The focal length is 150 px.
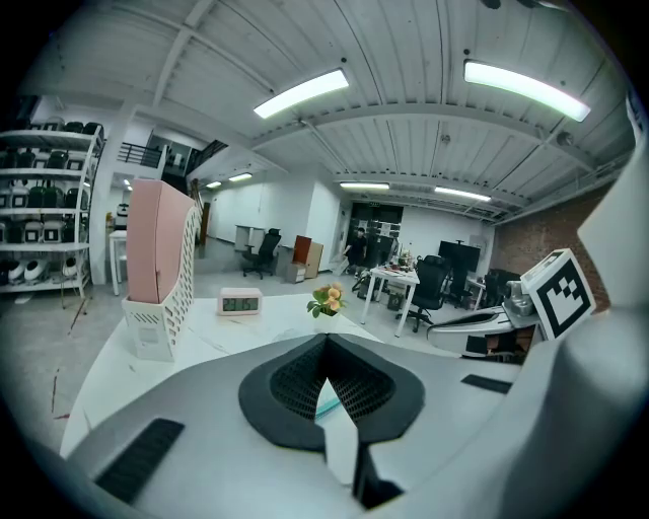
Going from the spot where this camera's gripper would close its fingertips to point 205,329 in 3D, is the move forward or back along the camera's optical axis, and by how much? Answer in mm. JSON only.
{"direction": "forward", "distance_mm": 199}

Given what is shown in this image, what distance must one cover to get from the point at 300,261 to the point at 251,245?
3.950ft

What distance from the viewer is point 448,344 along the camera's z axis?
0.134 meters

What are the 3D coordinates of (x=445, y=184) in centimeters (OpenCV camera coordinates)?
(268.2, -166.4, 272.3)

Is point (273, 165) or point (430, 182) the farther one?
point (273, 165)

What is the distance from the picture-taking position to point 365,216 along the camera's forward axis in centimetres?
491.1

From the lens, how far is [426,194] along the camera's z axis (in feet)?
11.501

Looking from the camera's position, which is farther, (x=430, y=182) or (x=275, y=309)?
(x=430, y=182)

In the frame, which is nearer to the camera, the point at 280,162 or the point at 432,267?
the point at 432,267

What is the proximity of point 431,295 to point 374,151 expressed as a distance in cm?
276.5

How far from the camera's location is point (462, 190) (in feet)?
8.310

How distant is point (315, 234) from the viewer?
12.451 feet

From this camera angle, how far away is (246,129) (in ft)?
7.244

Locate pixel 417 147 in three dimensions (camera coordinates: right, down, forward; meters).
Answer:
(1.560, -1.913, 2.048)

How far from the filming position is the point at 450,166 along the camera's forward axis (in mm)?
2252

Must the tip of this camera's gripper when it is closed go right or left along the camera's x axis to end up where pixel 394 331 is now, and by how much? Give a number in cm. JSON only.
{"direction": "right", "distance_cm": 94.2}

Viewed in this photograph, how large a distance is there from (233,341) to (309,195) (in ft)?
11.652

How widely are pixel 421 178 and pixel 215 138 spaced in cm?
435.8

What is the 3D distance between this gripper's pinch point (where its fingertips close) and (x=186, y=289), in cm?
43.0

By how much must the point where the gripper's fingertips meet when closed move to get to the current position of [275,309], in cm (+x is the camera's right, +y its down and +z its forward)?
(-18.7, 12.6, 40.1)

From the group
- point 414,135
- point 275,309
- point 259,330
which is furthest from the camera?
point 414,135

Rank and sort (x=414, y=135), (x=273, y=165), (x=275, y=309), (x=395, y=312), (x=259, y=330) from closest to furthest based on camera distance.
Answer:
(x=259, y=330), (x=275, y=309), (x=414, y=135), (x=395, y=312), (x=273, y=165)

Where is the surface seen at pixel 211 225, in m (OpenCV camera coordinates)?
(-4.364, -1.277, 4.976)

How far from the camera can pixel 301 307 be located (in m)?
0.571

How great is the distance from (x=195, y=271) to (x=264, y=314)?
3064mm

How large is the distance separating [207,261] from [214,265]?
0.176 m

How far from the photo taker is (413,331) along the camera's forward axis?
6.325ft
